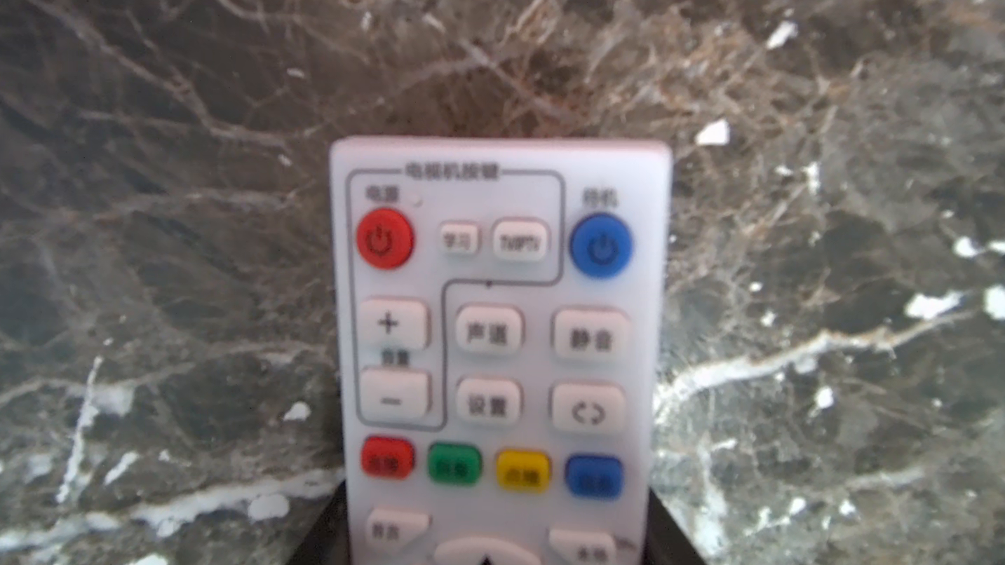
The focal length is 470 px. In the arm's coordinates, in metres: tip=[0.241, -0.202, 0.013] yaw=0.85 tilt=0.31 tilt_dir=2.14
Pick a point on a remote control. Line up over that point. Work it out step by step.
Remote control: at (501, 244)
Going straight down, the gripper lands at: (486, 504)
Error right in the image ≈ 0.001 m
Error up in the image ≈ 0.053 m
Image right, in the arm's axes = (cos(yaw), sin(yaw)) = (cos(0.85), sin(0.85)) = (0.660, 0.751)
Image up, in the arm's axes = (-sin(yaw), cos(yaw)) = (-0.751, 0.660)
Move = error right · image right + error up · image up = 0.001 · (0.660, 0.751) + 0.053 · (-0.751, 0.660) = (-0.039, 0.036) m
Target = tip + move = (0.241, -0.202) + (-0.039, 0.036) = (0.202, -0.166) m
Length of the move = √((-0.039)² + 0.036²) = 0.053 m
Lined up before moving (within 0.02 m)? 0.053 ≥ 0.02, so no
